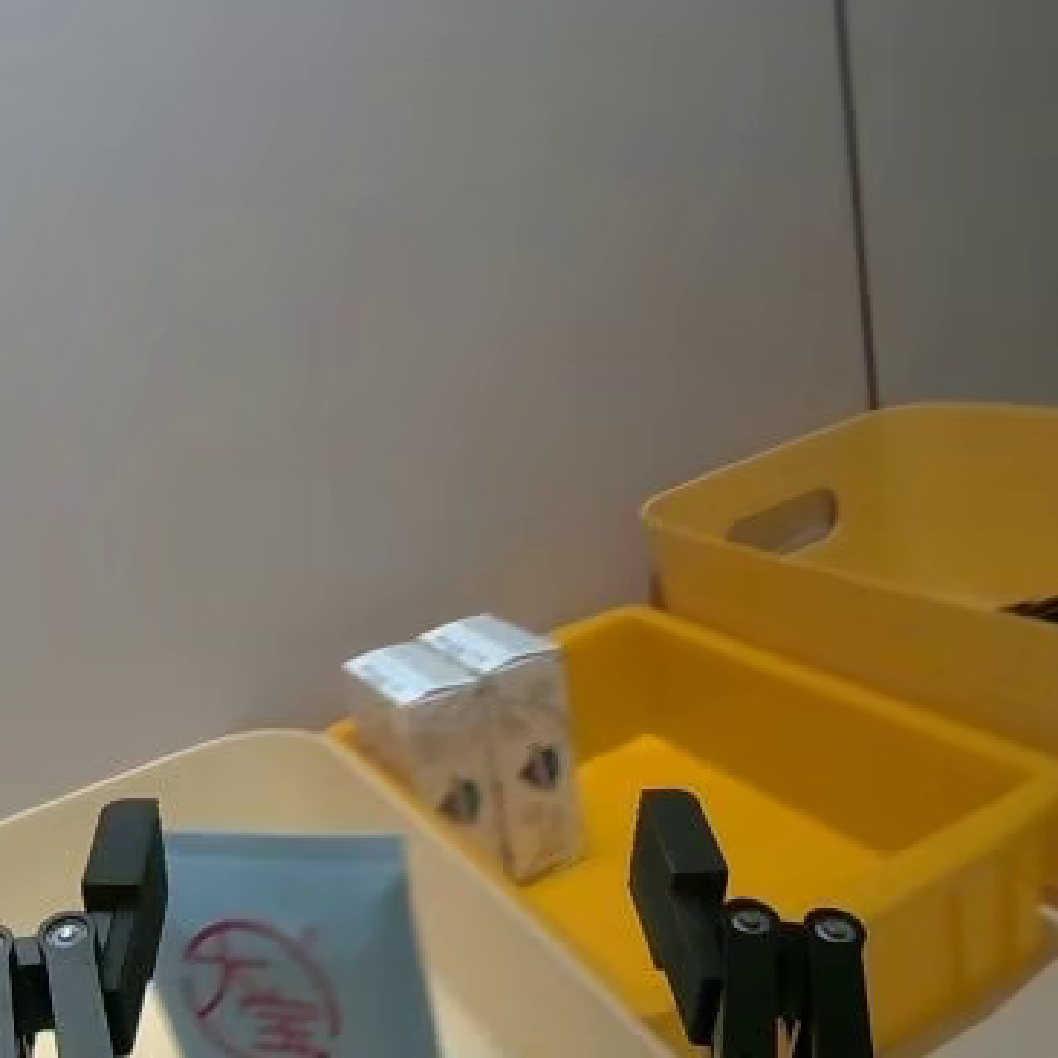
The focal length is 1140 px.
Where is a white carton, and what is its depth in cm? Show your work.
Location: (515, 663)
Edges: (481, 617), (569, 862)
Apparent size = sqrt((569 - 481)^2 + (862 - 617)^2) = 260 px
Physical size: about 11.1 cm
Distance from the camera = focal length * physical size / apparent size = 1140 * 11.1 / 260 = 48.7 cm
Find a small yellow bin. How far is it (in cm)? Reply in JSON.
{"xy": [848, 799], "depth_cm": 45.5}
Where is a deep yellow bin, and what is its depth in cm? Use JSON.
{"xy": [862, 547], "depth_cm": 62.5}
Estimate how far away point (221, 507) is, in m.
0.489
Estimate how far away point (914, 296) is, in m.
0.605
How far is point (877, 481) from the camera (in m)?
0.618
